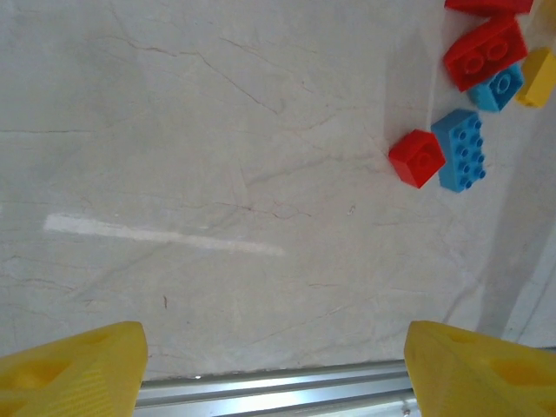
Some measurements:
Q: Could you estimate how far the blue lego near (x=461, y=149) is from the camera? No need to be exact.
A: around 27 cm
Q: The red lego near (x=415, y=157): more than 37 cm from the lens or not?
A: no
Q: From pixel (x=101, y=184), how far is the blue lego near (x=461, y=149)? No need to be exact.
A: around 26 cm
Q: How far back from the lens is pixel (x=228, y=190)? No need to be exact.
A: around 23 cm
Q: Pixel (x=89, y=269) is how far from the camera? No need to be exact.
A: around 21 cm
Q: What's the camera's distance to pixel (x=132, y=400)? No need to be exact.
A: around 9 cm
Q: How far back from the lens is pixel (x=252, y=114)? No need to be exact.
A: around 21 cm
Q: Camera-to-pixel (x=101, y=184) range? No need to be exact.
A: around 19 cm
